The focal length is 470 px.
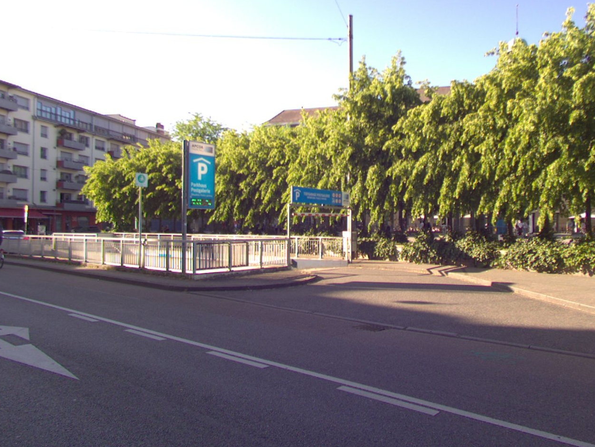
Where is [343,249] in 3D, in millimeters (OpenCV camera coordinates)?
(2203, 1213, 22574)

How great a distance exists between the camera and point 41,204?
207 ft

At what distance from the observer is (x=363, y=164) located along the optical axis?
19.6 metres

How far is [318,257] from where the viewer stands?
23714mm

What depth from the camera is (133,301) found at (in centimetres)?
1053

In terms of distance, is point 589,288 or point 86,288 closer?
point 589,288

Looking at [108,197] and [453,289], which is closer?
[453,289]

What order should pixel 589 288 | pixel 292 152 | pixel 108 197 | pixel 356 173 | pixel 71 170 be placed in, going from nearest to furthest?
pixel 589 288 → pixel 356 173 → pixel 292 152 → pixel 108 197 → pixel 71 170

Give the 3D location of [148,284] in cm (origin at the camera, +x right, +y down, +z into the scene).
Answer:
(-412, 164, 1317)

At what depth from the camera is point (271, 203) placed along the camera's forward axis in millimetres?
27549

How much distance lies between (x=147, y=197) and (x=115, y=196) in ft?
9.62

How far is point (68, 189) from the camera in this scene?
6524 cm

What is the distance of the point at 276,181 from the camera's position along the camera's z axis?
26662 mm

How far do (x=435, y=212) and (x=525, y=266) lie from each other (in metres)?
4.11

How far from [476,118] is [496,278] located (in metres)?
5.46

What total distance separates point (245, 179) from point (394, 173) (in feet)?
43.7

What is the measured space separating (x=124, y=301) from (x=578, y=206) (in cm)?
1222

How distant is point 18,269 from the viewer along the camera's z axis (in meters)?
18.5

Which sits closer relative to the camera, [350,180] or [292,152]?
[350,180]

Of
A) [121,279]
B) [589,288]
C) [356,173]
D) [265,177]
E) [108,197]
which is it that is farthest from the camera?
[108,197]

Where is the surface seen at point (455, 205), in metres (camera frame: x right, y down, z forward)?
(5.50, -0.60, 16.34)

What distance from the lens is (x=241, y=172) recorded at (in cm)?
2756

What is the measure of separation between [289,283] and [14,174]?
191 ft
